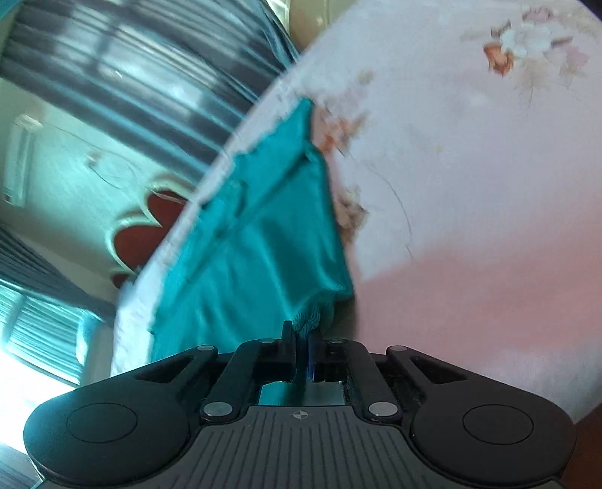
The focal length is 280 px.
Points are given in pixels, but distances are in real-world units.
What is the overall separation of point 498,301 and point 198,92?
1856 mm

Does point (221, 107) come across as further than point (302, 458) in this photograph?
Yes

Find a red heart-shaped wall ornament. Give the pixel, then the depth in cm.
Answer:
[150,222], 204.6 cm

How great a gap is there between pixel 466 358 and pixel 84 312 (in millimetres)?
3000

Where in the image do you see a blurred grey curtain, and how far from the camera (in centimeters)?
[150,83], 138.7 centimeters

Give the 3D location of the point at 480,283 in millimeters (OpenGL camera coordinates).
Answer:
(97, -20, -129)

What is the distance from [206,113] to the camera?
5.287ft

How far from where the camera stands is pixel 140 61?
126.3 cm

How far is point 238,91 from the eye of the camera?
1.53 m

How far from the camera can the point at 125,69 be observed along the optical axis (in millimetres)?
1269

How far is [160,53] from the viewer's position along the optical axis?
1262 millimetres

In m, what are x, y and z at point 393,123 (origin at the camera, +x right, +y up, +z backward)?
(0.091, 0.120, -0.248)

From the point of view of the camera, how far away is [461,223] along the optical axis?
0.504ft

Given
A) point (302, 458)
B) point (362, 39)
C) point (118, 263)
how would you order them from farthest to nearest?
1. point (118, 263)
2. point (362, 39)
3. point (302, 458)

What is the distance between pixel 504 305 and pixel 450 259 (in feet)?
0.15

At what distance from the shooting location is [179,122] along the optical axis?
1596mm

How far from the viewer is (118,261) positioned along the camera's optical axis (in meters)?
2.21

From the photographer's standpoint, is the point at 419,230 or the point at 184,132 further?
the point at 184,132

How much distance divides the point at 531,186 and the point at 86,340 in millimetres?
3155
